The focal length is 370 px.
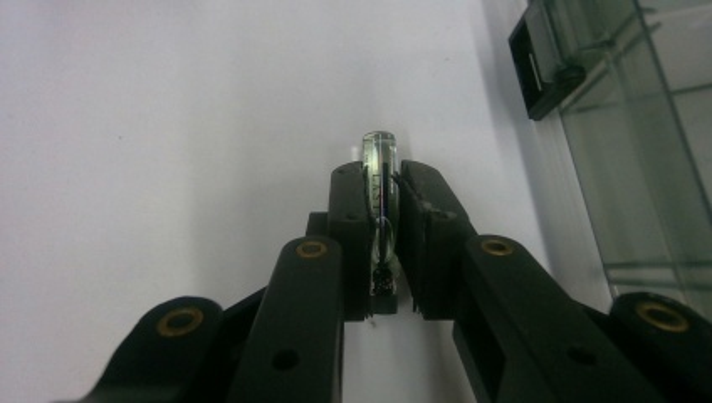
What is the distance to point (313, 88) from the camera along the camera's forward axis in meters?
0.119

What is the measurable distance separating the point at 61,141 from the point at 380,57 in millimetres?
114

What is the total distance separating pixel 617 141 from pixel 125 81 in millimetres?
150

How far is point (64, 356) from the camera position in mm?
112

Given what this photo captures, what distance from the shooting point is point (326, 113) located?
0.384 ft

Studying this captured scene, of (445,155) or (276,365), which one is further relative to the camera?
(445,155)

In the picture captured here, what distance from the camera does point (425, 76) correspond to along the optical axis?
11.6cm

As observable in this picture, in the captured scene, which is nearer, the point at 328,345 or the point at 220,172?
the point at 328,345

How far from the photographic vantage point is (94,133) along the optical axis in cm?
12.6

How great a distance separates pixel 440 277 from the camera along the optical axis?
0.077 metres

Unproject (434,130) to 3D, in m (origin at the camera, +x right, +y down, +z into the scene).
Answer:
(0.024, -0.022, 0.112)

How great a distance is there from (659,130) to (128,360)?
0.317 ft

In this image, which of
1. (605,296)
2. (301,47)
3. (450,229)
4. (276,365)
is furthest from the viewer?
(301,47)

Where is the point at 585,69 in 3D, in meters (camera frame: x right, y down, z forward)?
(0.052, -0.030, 0.082)

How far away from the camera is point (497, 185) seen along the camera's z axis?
0.350ft

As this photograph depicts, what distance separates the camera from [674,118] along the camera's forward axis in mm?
65

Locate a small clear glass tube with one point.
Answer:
[380,151]

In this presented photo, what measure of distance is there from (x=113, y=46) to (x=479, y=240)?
143 millimetres
